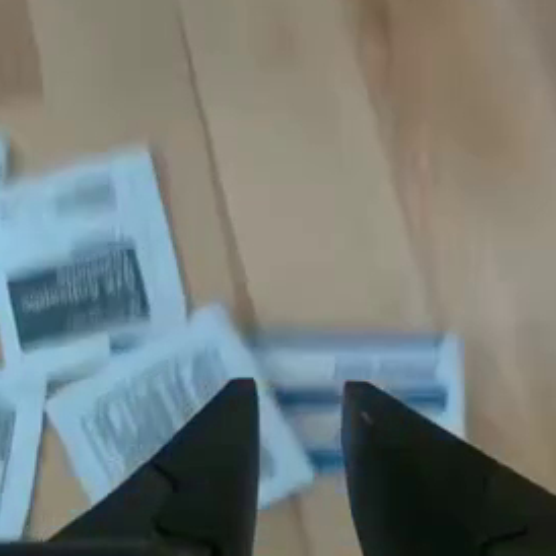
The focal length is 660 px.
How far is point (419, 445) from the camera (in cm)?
8.0
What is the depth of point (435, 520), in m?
0.07
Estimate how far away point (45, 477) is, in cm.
16.8
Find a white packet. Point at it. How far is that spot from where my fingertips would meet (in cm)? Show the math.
Where the fingertips would meet: at (302, 402), depth: about 10.9 cm
White packet: at (82, 262), depth: about 17.5 cm
Ahead = object depth - fingertip depth = 17.5 - 10.9 = 6.6 cm
Right of the fingertips: about -5.2 cm
Down from the fingertips: about -2.6 cm
Total distance = sqrt(ahead^2 + right^2 + down^2) = sqrt(6.6^2 + (-5.2)^2 + (-2.6)^2) = 8.8 cm
